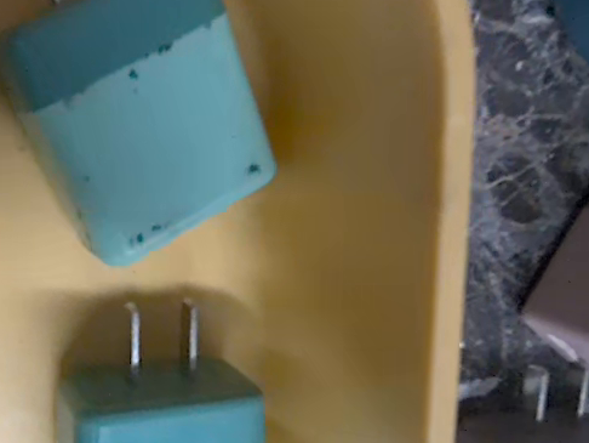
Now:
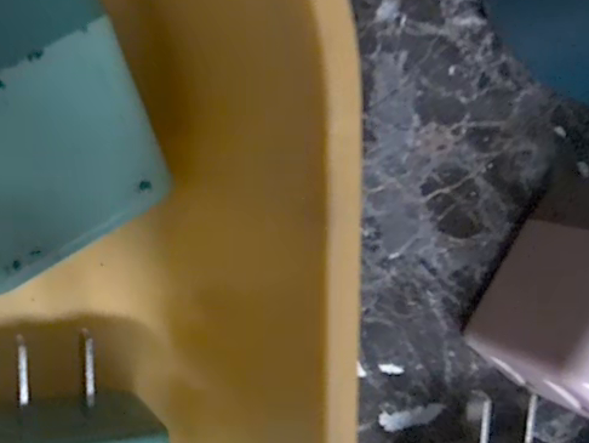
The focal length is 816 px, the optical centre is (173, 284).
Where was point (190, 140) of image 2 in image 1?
[293, 128]
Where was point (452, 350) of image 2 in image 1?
[509, 327]
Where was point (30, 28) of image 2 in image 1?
[160, 24]
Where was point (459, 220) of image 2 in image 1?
[521, 206]
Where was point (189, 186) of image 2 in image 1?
[291, 170]
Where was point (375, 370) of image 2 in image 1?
hidden
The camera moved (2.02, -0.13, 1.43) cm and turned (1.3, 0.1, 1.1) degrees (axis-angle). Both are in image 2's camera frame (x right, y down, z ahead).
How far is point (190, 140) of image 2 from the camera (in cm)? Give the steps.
Match in image 1: (293, 128)
Lens distortion: small, but non-square pixels can throw off triangulation
Depth by eye ~ 15.6 cm
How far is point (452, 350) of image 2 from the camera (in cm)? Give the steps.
Match in image 1: (509, 327)
Lens distortion: small
With the camera's turn undone = (509, 327) rotated by (-1.3, -0.1, -1.1) degrees = (509, 339)
Shift in x = 509 - 452 = 57 px
Pixels from centre = 509 - 173 = 336 px
Depth = (focal length * move right - pixels from centre * move ahead) / shift = (816 * 2.02 - 336 * 1.43) / 57 = (1648.32 - 480.48) / 57 = 1167.84 / 57 = 20.5 cm
